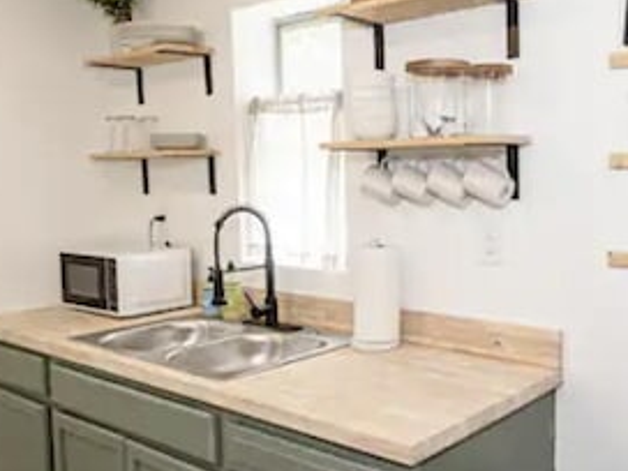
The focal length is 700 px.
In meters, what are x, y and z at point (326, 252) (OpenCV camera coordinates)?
(0.06, 0.06, 2.65)

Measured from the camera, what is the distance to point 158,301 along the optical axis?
9.56 feet

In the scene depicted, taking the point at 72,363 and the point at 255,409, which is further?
the point at 72,363

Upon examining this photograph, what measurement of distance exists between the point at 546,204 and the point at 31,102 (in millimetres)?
2277

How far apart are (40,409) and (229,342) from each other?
0.66m

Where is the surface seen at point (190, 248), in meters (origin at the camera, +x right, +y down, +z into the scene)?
(-0.49, 0.05, 3.10)

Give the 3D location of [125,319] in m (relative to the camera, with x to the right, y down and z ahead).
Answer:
(-0.69, 0.32, 2.84)

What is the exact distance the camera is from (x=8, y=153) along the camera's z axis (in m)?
3.14

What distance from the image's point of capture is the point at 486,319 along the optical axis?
2.03 metres

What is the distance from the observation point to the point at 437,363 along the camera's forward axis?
1987mm

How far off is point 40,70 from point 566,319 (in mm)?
2452

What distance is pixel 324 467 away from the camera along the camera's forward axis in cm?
162

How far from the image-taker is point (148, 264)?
9.45ft

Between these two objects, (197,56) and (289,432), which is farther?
(197,56)

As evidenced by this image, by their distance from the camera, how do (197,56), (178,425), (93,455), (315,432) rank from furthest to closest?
1. (197,56)
2. (93,455)
3. (178,425)
4. (315,432)

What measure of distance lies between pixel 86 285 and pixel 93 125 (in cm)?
77

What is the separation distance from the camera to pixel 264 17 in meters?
2.81

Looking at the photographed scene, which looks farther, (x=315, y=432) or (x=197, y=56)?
(x=197, y=56)

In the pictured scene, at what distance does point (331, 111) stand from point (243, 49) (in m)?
0.50

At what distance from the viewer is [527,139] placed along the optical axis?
6.05 ft

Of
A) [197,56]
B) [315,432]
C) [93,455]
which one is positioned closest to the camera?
[315,432]

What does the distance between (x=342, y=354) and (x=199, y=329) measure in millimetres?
787

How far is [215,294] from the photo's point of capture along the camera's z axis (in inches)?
111
